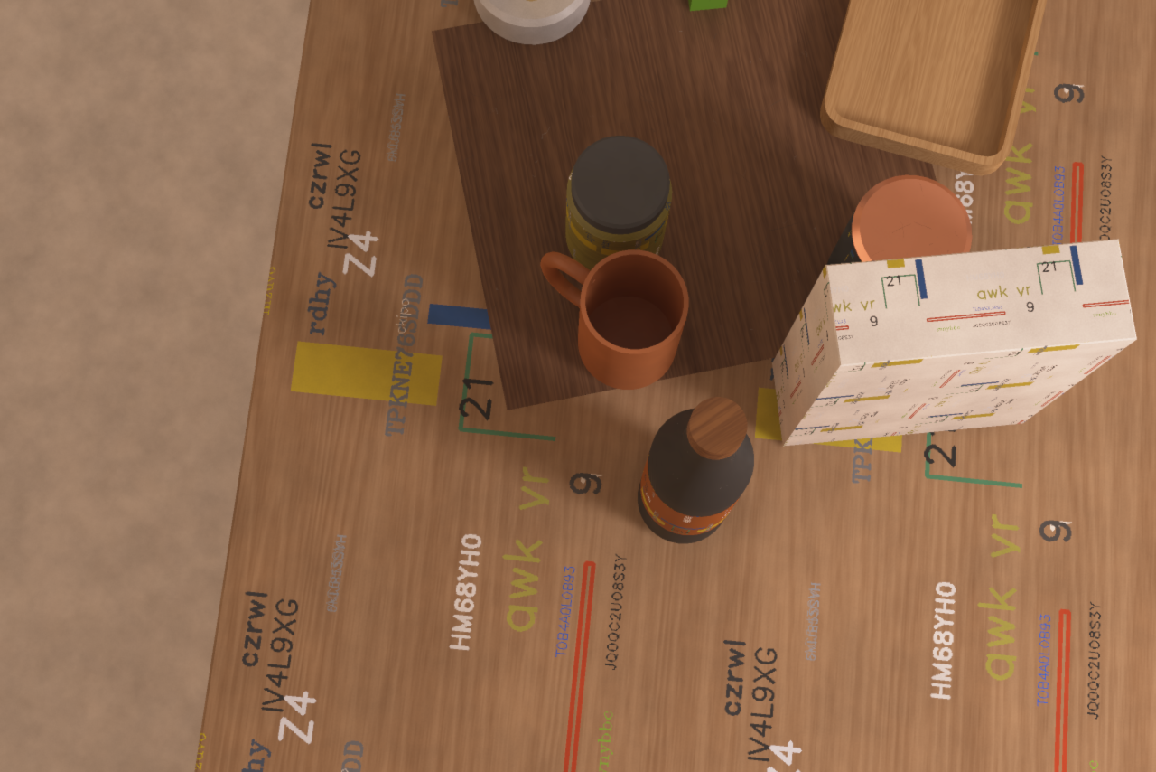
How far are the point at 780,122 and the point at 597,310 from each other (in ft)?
0.61

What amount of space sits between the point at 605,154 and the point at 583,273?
0.246ft

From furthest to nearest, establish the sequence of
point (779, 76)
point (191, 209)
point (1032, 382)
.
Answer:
point (191, 209) > point (779, 76) > point (1032, 382)

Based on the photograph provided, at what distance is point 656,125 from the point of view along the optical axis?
1.12 meters

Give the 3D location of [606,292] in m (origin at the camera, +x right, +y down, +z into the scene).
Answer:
(0.019, -0.061, 1.067)

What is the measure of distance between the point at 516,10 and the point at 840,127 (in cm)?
23.5

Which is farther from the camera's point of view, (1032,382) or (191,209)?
(191,209)

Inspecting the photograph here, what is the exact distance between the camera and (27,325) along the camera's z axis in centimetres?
194.2

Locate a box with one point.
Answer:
(949, 340)

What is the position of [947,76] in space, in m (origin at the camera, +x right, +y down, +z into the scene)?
(0.258, -0.216, 1.131)

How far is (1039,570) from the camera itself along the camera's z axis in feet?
3.46

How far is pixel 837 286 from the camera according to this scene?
871 millimetres

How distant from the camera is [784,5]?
3.757 feet

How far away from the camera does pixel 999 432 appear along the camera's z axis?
3.533 ft

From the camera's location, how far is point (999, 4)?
1145 mm

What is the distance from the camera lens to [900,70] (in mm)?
1132

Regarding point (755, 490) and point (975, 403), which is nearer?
point (975, 403)

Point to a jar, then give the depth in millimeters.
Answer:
(617, 200), 997 millimeters

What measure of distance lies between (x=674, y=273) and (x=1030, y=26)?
1.105ft
